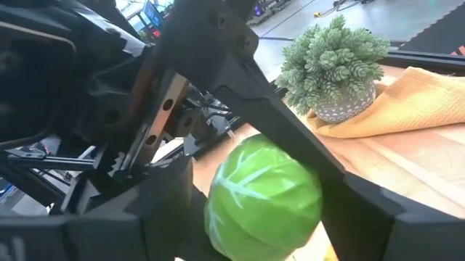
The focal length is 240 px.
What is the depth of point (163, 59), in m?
0.107
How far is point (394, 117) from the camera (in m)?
0.301
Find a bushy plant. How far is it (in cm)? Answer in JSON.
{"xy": [333, 54], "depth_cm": 28.1}
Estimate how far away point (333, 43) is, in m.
0.293
